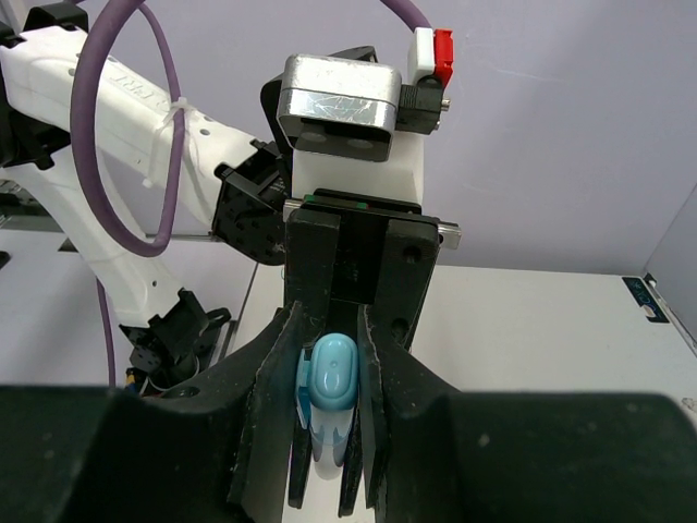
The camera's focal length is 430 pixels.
Operator: Depth-wise, point (420, 98) or point (416, 316): which comes first?
Robot: Point (420, 98)
Operator: what's the real distance point (416, 316) to point (518, 352)
Robot: 49.1 cm
Operator: Which object has the greater depth, point (518, 352) or point (321, 316)?
Robot: Point (518, 352)
Operator: What's the distance from my viewpoint to point (32, 325)?
Robot: 63.5 cm
Operator: How far away does point (271, 154) sit from the point where this was shot?
Robot: 30.4 cm
Operator: How far is point (321, 316) located from point (271, 154)?
Robot: 16.3 cm
Operator: What depth does the camera see point (178, 37) at?
Robot: 59.3 cm
Operator: Judging from the image, how far is point (32, 325) from point (178, 37)?
Robot: 47.5 cm
